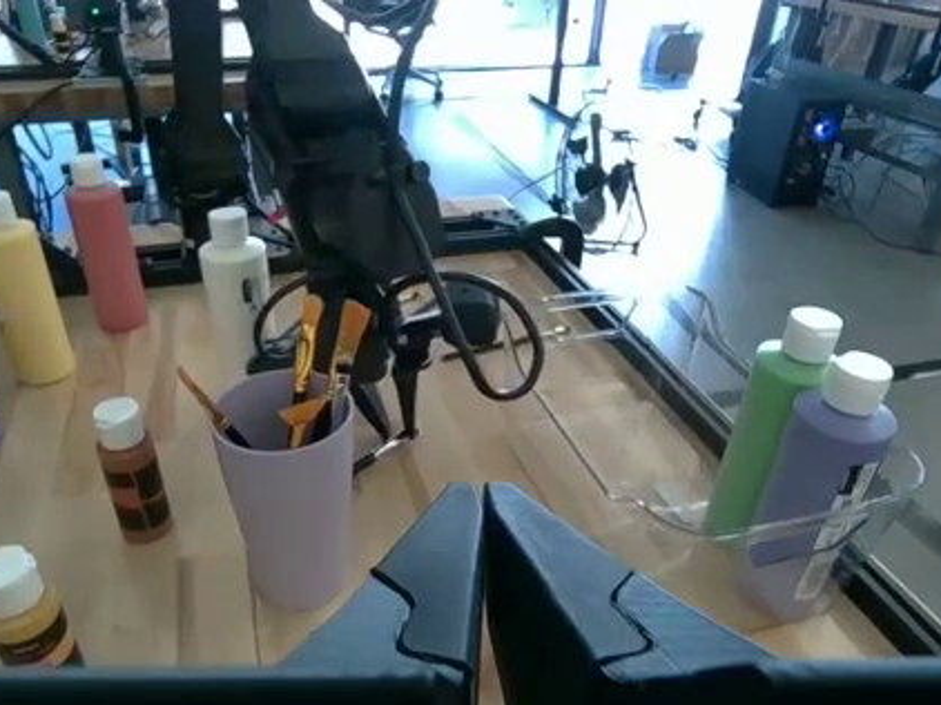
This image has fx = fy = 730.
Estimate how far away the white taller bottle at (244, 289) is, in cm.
54.2
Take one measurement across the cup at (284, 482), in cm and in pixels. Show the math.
True size ≈ 14.3 cm
Opposite edges: (284, 371), (284, 607)
Apparent size = 607 - 371 = 236 px
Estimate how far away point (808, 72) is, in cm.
308.2
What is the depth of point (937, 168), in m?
2.808
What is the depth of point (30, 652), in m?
0.343
